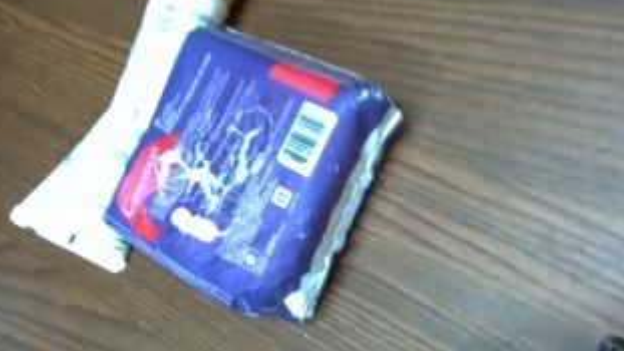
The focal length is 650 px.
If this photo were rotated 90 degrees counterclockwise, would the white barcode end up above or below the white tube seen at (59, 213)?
above

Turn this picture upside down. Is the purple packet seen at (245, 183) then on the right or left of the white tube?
left

